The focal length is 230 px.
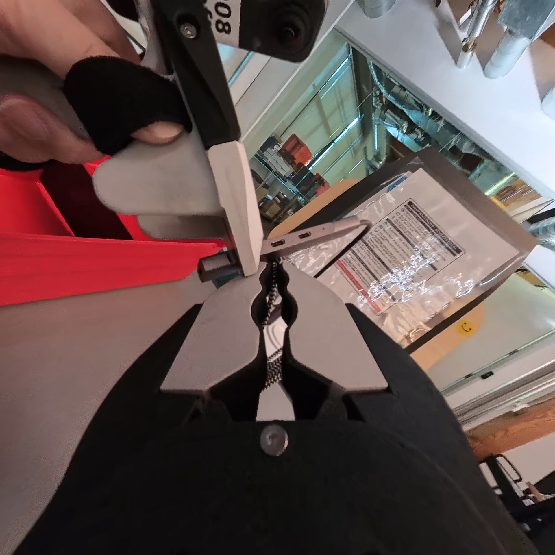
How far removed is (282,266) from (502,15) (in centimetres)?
289.8

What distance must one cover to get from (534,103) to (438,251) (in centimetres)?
286.9

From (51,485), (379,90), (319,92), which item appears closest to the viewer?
(51,485)

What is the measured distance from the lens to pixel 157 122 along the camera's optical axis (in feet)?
0.287

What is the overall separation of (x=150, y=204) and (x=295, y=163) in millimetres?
4215

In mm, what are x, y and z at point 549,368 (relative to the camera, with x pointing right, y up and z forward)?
(3699, -1232, 3165)

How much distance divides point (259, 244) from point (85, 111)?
0.258 ft

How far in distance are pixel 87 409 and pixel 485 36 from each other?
361.4 centimetres

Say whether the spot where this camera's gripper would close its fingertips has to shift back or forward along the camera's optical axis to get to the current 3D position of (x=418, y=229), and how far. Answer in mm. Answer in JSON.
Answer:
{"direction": "forward", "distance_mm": 254}

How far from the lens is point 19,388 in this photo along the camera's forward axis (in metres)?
0.178

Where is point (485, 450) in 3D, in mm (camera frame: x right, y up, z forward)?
(1899, -1583, 2126)

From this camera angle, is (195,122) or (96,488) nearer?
(96,488)

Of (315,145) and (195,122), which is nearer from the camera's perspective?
(195,122)

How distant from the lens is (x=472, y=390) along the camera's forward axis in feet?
10.644

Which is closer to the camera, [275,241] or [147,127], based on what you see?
[147,127]

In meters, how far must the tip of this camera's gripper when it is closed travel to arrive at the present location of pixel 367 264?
0.304

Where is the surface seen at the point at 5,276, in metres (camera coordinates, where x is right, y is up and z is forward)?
(-0.203, 0.001, 0.174)

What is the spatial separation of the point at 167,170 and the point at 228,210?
29mm

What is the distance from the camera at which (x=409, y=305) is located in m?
0.380

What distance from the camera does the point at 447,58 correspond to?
87.17 inches

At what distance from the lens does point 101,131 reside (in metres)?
0.085

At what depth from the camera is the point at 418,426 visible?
0.183ft

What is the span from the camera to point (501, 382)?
10.232ft

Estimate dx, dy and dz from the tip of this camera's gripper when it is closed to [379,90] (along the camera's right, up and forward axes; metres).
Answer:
(1.538, 2.815, 3.377)

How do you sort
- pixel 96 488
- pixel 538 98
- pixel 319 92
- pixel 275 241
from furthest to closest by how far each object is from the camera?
pixel 319 92 > pixel 538 98 > pixel 275 241 > pixel 96 488

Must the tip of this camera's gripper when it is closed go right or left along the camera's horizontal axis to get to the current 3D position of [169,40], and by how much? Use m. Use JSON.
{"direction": "left", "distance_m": 0.038}

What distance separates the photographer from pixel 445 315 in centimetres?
36.8
